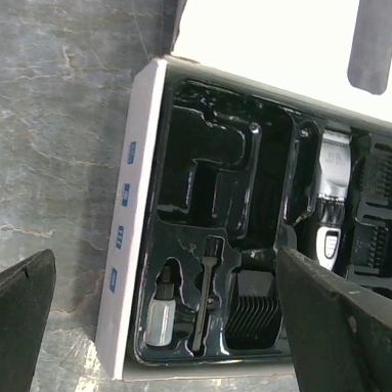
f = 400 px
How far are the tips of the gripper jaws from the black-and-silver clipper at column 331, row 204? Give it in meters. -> ~0.222m
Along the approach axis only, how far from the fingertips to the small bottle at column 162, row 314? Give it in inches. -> ~1.4in
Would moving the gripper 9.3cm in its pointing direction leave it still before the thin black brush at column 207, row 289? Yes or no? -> No
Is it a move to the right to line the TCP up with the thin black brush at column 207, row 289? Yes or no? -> Yes
